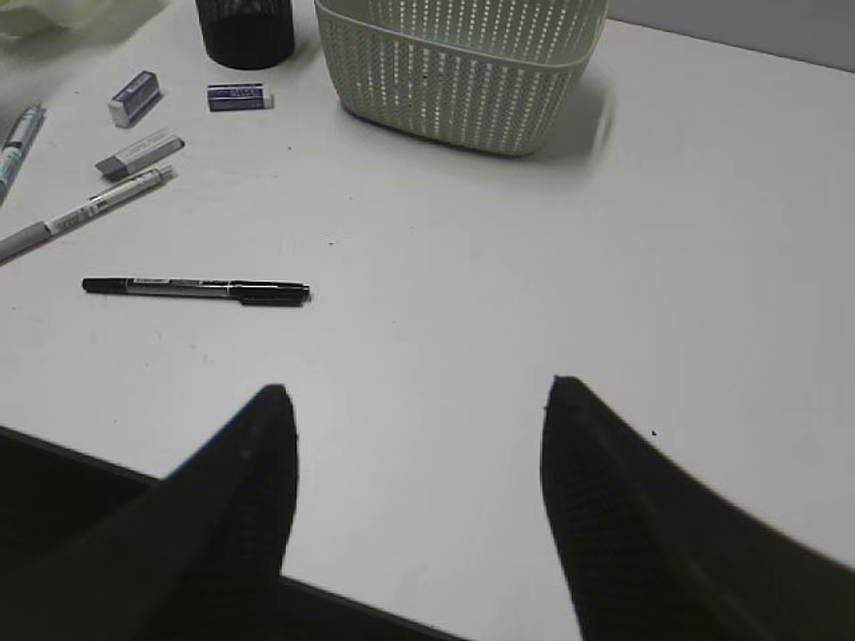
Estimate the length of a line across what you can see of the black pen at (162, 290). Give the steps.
Physical size ≈ 13.7 cm
Endpoints: (83, 288), (310, 295)
Size in pixels = sqrt((310 - 83)^2 + (295 - 288)^2) = 227 px
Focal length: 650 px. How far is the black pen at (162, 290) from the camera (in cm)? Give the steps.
Depth = focal length * physical size / size in pixels = 650 * 13.7 / 227 = 39.2 cm
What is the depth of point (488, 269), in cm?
43.9
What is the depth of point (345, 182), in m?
0.480
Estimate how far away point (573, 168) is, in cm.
50.7
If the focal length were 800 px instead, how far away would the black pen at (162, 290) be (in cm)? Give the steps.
Depth = focal length * physical size / size in pixels = 800 * 13.7 / 227 = 48.3 cm
